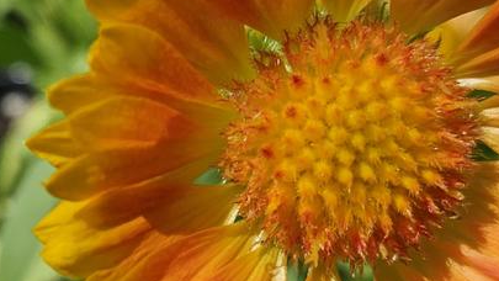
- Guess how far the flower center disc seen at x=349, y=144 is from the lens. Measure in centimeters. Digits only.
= 18.3
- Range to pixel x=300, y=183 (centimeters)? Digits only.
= 18.1
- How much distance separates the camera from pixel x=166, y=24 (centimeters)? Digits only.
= 16.7
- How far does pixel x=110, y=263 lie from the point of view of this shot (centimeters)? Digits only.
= 16.7
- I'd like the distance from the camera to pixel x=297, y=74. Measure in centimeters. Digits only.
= 18.5
